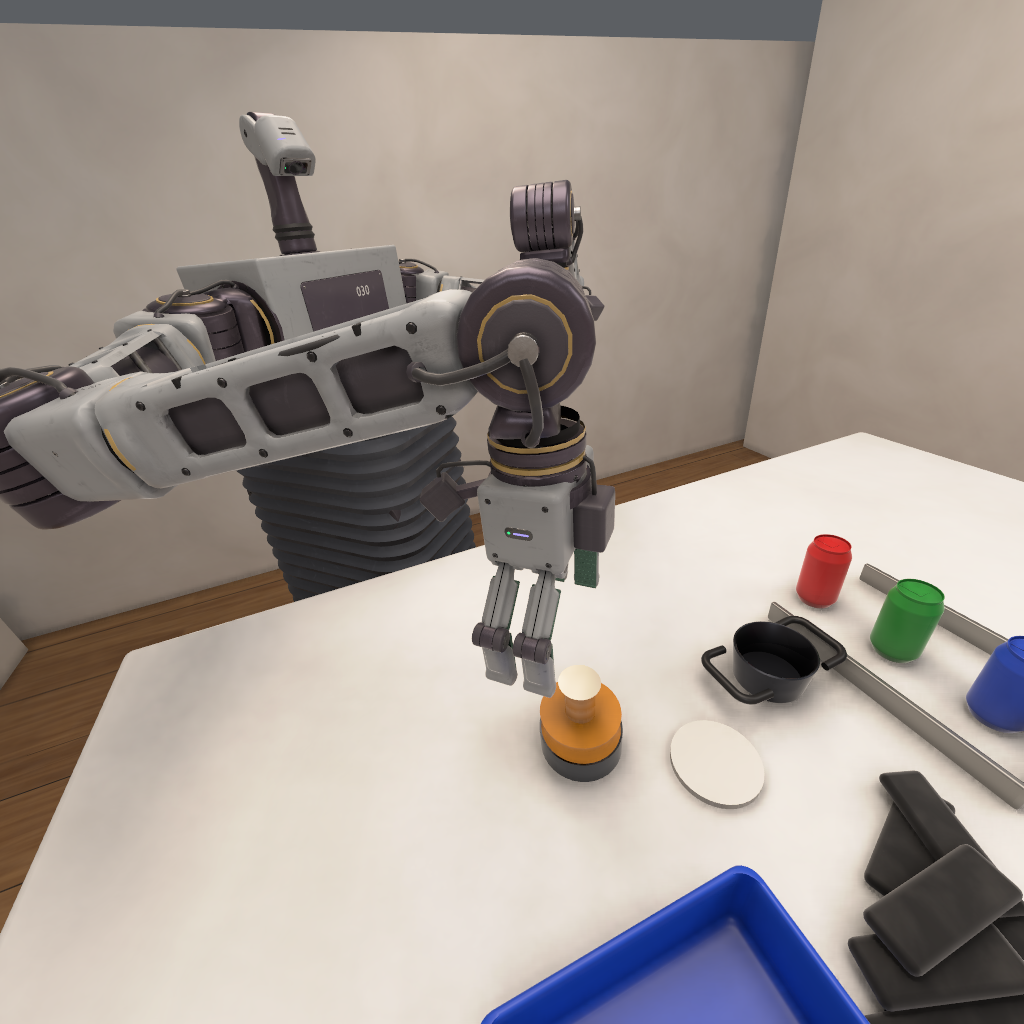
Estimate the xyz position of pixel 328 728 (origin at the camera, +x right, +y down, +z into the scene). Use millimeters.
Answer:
(-224, 265, 563)

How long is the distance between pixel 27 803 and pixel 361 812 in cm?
150.4

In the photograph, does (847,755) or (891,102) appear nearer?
(847,755)

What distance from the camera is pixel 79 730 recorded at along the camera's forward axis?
146.0 cm

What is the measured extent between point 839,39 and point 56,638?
3.895m

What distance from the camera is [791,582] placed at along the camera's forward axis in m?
0.708

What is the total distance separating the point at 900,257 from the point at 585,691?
2296 millimetres

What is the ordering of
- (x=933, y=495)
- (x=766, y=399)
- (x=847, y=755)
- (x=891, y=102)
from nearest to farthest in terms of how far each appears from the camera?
(x=847, y=755), (x=933, y=495), (x=891, y=102), (x=766, y=399)

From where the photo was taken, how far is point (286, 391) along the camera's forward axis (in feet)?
0.896

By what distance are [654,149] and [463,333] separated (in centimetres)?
227.6

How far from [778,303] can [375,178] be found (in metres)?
1.962

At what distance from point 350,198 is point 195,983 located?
6.401 ft

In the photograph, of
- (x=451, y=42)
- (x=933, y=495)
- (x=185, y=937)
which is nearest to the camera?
(x=185, y=937)

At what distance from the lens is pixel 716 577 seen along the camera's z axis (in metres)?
0.733

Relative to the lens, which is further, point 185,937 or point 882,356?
point 882,356

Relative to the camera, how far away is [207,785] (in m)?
0.515

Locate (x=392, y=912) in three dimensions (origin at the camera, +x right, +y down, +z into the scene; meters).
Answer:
(-0.104, 0.349, 0.402)

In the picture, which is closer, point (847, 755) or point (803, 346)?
point (847, 755)

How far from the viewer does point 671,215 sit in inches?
81.20

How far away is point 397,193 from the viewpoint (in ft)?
5.426

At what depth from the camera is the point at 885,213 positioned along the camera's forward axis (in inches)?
71.22

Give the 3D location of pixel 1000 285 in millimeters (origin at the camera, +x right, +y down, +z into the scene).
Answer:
(1654, -767, 1561)

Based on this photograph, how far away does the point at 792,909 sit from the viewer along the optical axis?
0.379 m
